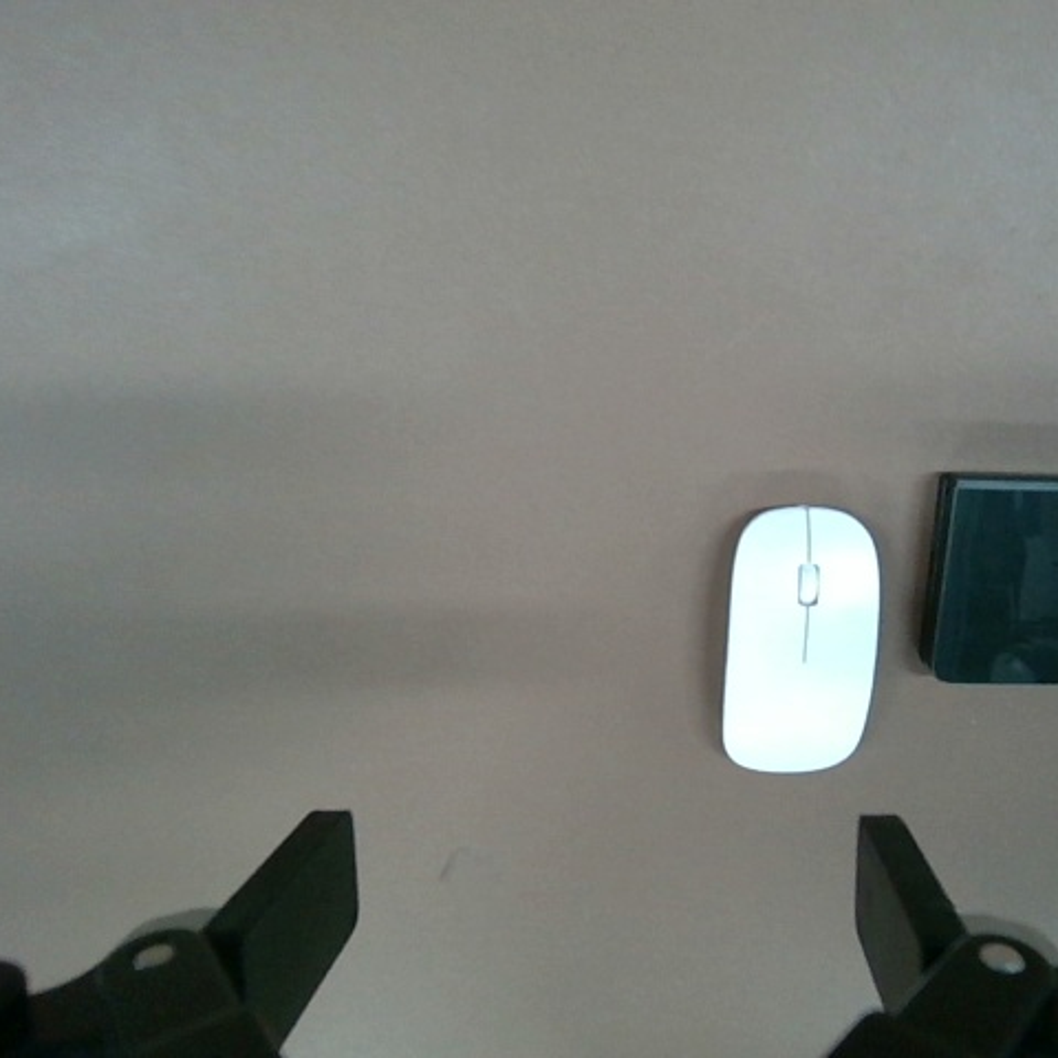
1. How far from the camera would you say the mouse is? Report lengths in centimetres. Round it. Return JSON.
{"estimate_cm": 32}
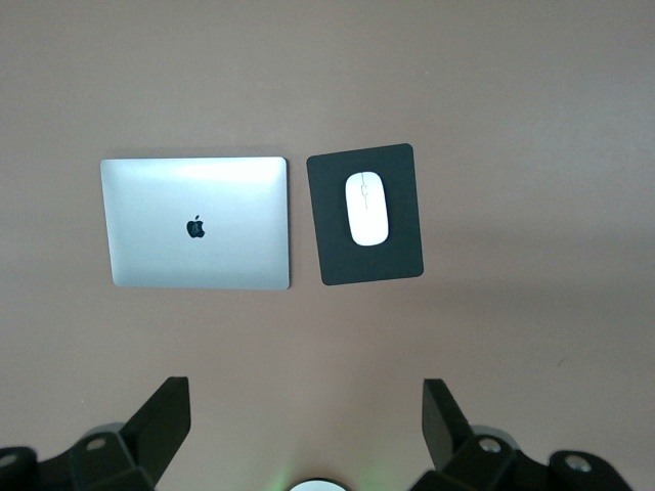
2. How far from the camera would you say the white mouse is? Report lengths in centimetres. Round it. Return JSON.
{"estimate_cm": 60}
